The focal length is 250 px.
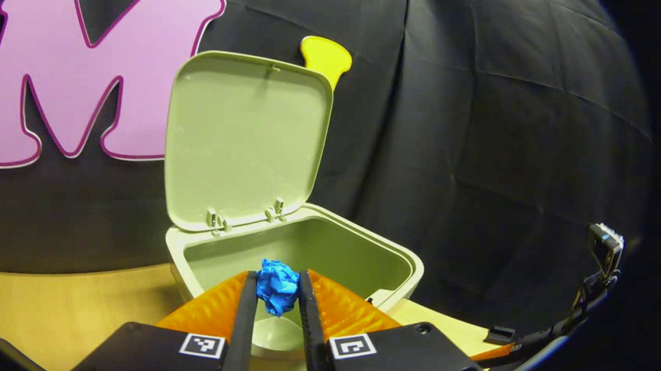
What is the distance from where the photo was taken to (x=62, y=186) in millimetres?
195

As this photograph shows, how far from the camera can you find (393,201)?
0.683 metres

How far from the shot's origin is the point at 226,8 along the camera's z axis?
24.1 cm

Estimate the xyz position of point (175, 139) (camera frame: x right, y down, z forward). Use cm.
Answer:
(-12.3, -4.1, 16.9)

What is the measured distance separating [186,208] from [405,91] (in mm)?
579

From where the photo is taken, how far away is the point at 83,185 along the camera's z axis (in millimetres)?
223

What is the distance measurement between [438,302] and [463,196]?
40.8 centimetres

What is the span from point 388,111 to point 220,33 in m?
0.460

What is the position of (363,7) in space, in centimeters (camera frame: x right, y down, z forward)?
(9.1, -39.2, 37.6)

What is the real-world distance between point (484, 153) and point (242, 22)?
2.041ft

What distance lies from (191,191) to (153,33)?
0.248 m

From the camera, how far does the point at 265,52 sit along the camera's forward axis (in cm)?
31.4

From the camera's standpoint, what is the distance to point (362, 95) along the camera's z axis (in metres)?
0.501

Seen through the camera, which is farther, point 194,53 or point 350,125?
point 350,125

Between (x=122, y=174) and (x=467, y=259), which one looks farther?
(x=467, y=259)

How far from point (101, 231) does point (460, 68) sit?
0.856 meters

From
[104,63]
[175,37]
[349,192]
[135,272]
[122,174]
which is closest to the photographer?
[104,63]

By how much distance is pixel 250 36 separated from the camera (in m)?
0.284

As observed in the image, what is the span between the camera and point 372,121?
0.563 meters

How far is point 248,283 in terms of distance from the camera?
0.396ft

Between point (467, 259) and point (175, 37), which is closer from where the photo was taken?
point (175, 37)

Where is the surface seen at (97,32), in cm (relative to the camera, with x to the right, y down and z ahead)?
(-27.1, -21.1, 14.2)

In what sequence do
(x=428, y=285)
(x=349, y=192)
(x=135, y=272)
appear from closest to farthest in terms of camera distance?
1. (x=135, y=272)
2. (x=349, y=192)
3. (x=428, y=285)
